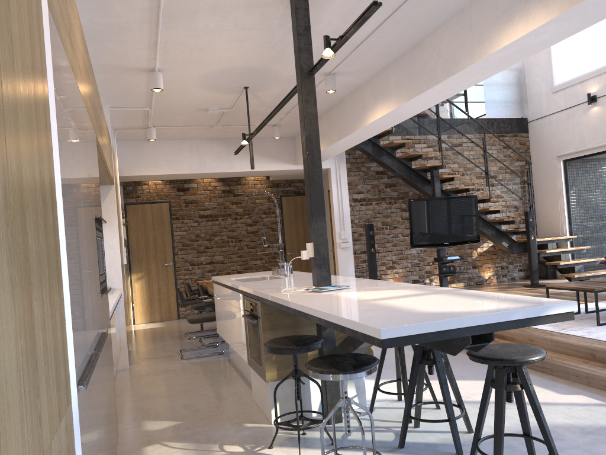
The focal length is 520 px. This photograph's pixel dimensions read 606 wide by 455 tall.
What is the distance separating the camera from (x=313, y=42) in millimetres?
4403

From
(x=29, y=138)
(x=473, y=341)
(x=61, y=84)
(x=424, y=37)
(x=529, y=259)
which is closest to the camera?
(x=29, y=138)

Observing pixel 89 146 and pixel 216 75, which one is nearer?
pixel 89 146

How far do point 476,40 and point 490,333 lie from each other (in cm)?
269

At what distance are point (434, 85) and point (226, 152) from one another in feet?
13.9

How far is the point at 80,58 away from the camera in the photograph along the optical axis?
2.61 m

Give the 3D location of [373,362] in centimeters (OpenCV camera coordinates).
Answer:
(33, 59, 242)

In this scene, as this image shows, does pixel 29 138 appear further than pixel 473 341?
No

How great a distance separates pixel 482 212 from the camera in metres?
8.69

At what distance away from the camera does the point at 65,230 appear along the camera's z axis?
160 centimetres

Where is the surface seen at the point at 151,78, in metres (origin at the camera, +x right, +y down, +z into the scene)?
(-1.36, -1.41, 4.72)

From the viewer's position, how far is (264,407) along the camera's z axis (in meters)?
3.73

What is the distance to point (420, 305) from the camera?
2213mm

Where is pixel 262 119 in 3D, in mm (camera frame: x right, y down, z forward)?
(-539, -1535, 6977)

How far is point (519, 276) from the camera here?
950 cm

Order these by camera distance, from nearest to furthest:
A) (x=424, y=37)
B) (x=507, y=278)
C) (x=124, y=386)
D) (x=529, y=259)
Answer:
(x=424, y=37) < (x=124, y=386) < (x=529, y=259) < (x=507, y=278)

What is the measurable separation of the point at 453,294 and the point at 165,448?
2.05 metres

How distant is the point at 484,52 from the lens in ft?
12.3

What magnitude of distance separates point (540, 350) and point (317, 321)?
1039mm

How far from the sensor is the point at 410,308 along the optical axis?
213 cm

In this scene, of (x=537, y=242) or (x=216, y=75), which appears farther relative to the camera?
(x=537, y=242)

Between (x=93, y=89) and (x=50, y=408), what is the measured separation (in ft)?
8.90

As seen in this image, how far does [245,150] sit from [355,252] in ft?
7.87
